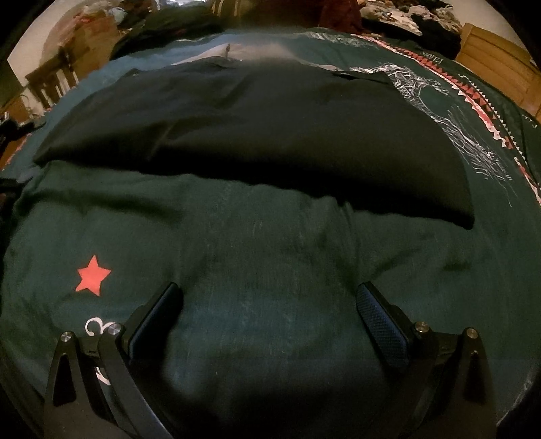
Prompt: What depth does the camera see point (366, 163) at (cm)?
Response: around 10.1 centimeters

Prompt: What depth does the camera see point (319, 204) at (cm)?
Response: around 11.0 centimeters

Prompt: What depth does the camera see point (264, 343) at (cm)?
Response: around 7.7 centimeters

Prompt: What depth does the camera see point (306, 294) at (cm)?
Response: around 8.9 centimeters

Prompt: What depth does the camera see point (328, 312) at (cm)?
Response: around 8.6 centimeters

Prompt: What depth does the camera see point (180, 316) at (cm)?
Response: around 8.7 centimeters

